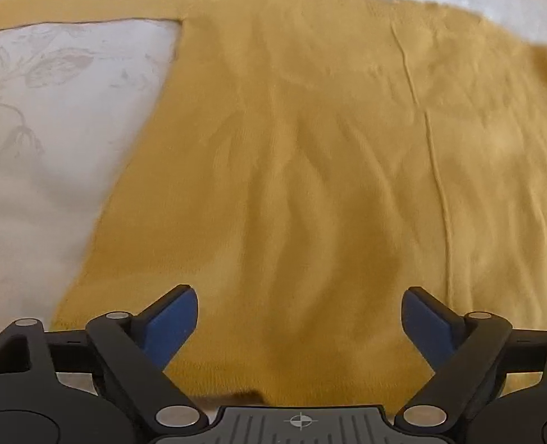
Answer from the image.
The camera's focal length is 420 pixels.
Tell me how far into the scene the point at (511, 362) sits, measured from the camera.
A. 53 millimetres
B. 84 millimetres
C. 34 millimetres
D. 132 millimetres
B.
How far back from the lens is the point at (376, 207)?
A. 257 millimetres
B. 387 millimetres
A.
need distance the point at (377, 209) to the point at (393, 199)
15 millimetres
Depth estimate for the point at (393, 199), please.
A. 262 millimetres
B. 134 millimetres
A.
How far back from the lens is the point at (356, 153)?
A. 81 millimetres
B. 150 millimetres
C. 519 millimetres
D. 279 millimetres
D.
